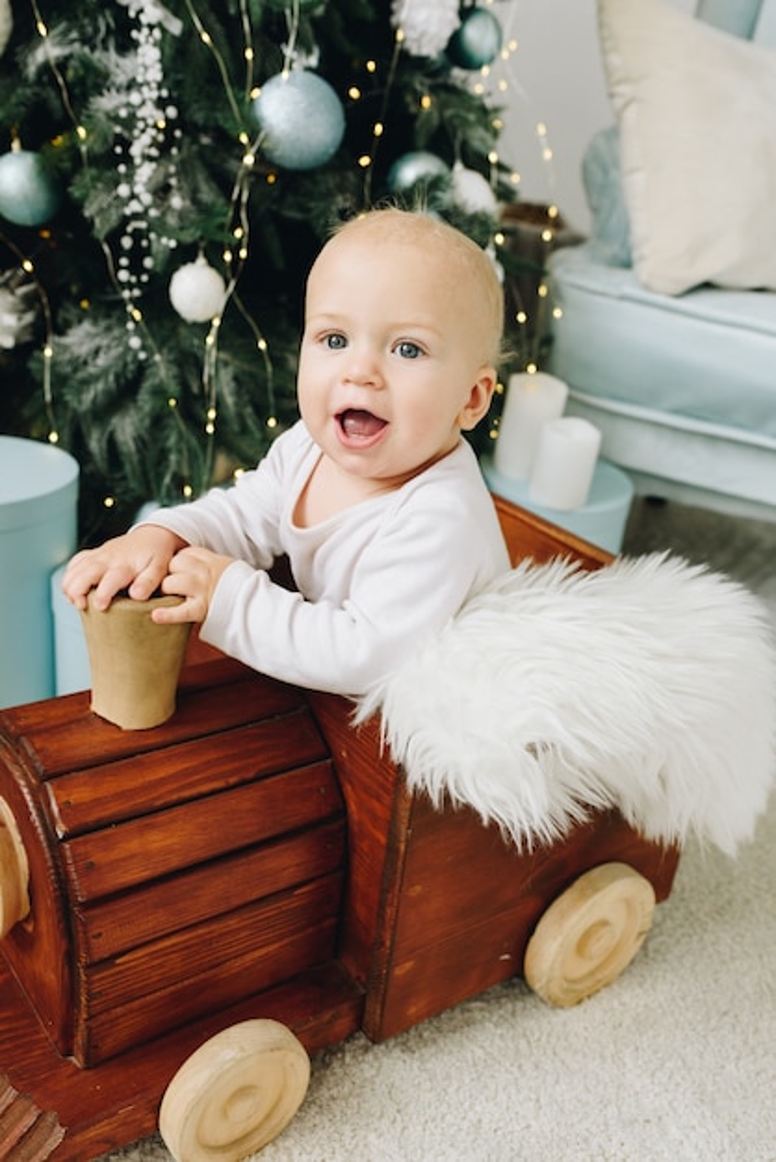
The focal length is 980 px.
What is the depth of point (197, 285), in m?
1.109
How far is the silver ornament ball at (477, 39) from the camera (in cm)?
124.1
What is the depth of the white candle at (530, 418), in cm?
140.6
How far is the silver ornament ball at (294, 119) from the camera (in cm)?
107.1
